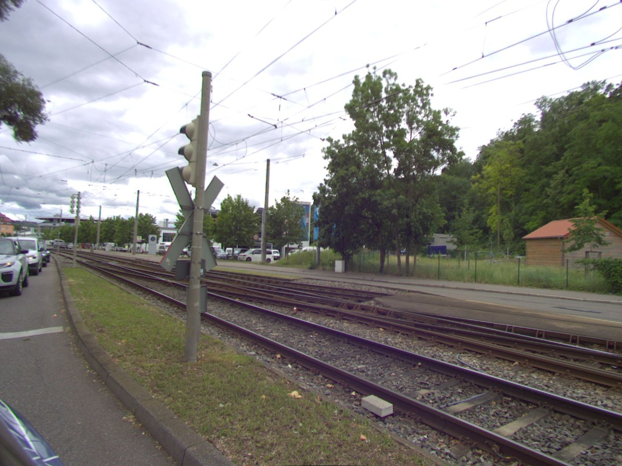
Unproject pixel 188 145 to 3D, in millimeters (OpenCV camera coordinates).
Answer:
(-1530, -1076, 4940)

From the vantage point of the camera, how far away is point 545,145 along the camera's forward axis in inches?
2623

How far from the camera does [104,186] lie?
3069 cm

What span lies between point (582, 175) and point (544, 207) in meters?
13.7

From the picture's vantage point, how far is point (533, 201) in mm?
66750

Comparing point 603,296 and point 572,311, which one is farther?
point 603,296

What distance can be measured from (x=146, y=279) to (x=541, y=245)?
33.4 metres

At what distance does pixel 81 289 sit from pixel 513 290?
18.2 metres

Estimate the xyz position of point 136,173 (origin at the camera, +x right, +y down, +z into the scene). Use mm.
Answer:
(-14225, -4746, 32262)

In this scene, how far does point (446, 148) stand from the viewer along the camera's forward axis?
25524mm

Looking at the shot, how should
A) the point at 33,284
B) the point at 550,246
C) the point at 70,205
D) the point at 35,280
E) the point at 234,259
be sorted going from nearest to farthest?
the point at 33,284
the point at 35,280
the point at 70,205
the point at 550,246
the point at 234,259

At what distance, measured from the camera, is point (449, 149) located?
25457 millimetres

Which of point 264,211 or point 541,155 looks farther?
point 541,155

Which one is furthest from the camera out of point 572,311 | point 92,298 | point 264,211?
point 264,211

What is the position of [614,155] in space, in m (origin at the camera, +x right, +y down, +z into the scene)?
(39.07, -9.76, 48.30)

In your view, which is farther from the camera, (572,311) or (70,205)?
(70,205)

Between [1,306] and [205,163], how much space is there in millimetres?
7504

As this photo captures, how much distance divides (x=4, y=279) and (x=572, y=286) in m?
23.5

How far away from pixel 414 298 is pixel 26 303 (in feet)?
35.4

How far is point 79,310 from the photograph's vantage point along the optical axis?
783 centimetres

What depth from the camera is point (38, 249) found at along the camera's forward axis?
20.1 metres

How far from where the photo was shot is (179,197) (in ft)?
15.6

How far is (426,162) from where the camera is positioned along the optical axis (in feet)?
83.3
